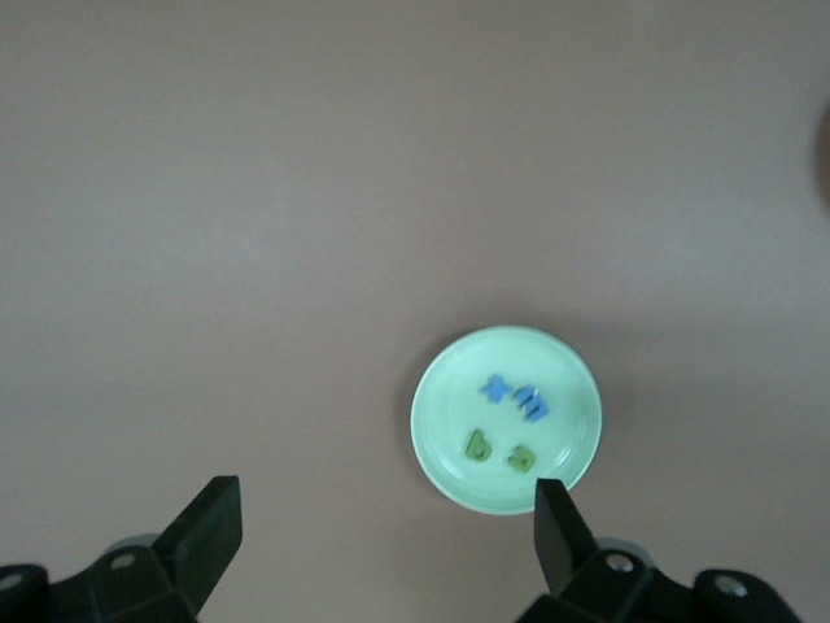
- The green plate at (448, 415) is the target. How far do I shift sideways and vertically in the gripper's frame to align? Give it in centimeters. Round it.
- right: 4 cm / down: 8 cm
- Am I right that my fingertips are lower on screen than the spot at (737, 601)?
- no
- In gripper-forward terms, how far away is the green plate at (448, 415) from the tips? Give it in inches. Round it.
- 15 in
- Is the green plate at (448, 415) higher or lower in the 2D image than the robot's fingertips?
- higher
